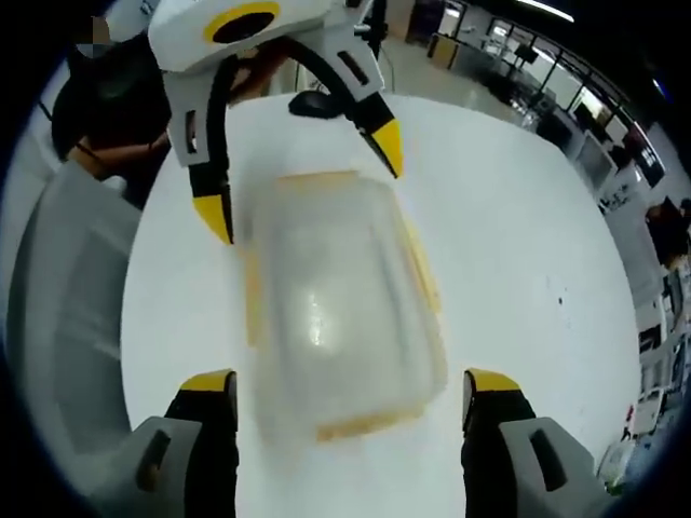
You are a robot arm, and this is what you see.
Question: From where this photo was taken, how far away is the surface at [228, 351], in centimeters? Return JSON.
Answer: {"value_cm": 17.6}

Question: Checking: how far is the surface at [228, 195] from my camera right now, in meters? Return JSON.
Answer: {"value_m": 0.136}

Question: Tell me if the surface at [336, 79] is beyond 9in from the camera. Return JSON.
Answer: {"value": false}

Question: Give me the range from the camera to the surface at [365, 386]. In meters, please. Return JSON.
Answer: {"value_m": 0.177}

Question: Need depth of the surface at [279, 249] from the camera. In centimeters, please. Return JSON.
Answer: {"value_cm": 22.1}

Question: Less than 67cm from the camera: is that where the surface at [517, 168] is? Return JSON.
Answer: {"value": true}

